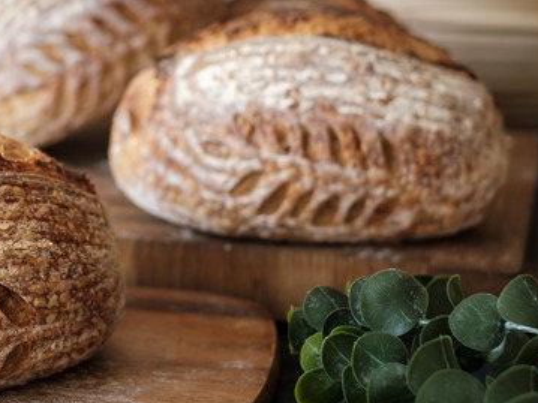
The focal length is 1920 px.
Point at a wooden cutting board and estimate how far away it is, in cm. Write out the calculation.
Location: (312, 262)
Opposite edges: (123, 244), (523, 240)
Span in the image = √((523 - 123)² + (244 - 240)²) = 400 px
Real span ≈ 25.1 cm
Distance from the camera = focal length · real span / span in the image = 1920 · 25.1 / 400 = 120.5 cm
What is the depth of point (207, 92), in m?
1.214
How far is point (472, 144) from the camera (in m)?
1.198
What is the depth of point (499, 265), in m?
1.159
